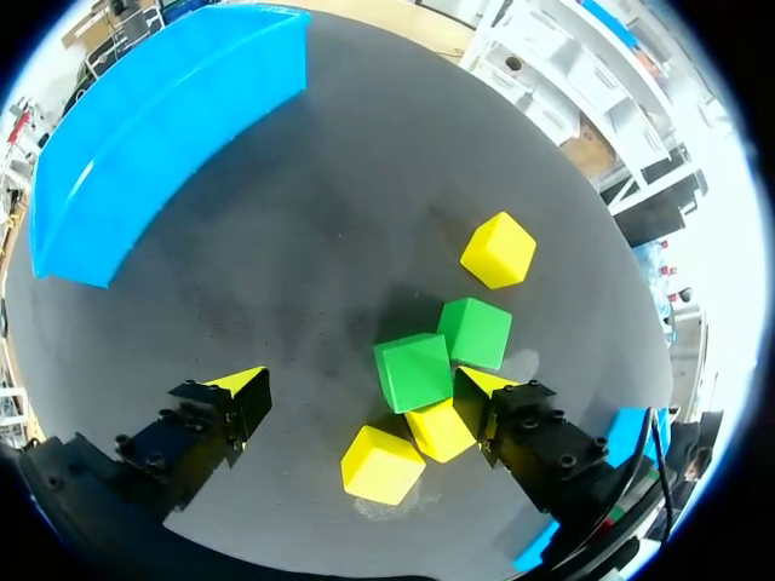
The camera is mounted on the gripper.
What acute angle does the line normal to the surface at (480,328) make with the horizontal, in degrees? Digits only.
89
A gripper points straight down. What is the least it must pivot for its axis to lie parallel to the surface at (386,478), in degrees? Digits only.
89
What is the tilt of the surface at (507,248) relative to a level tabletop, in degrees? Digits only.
5
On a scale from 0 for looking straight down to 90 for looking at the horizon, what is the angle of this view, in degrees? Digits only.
14
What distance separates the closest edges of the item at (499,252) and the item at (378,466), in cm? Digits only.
10
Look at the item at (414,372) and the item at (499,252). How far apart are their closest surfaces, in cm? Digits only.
5
